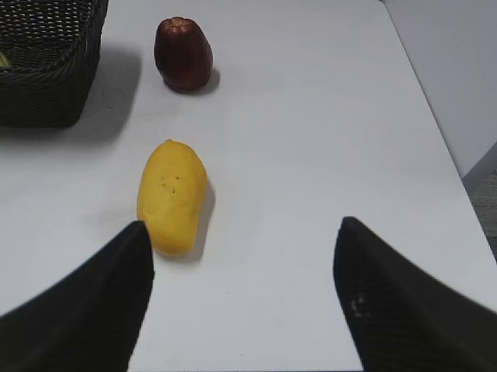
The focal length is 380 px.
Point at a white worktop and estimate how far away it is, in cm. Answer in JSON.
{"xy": [311, 140], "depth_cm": 45.6}
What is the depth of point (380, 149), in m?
0.447
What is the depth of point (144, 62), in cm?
55.2
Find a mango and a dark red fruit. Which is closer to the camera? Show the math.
Mango: at (172, 196), depth ≈ 34.4 cm
Dark red fruit: at (182, 53), depth ≈ 46.8 cm
Comparison: 34.4 < 46.8
Closer to the camera: mango
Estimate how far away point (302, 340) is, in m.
0.318
